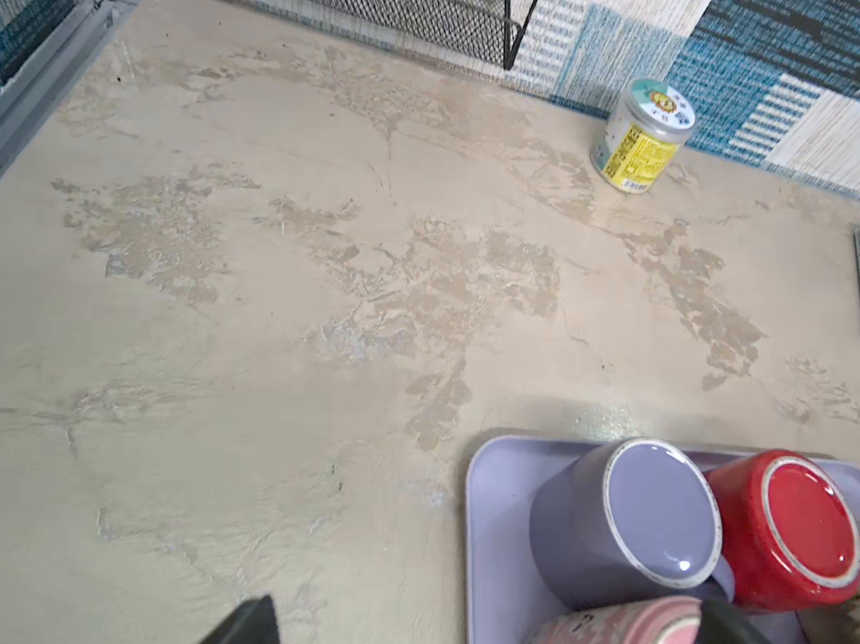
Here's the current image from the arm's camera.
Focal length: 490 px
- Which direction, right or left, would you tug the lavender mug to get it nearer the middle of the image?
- Left.
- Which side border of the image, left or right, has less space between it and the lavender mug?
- Right.
